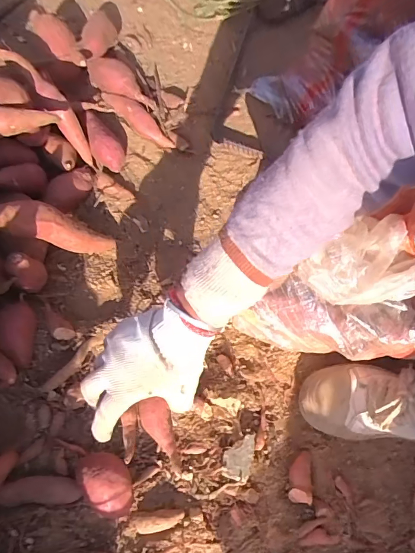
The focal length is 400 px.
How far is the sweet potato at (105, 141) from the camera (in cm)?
62.7
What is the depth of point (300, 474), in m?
0.489
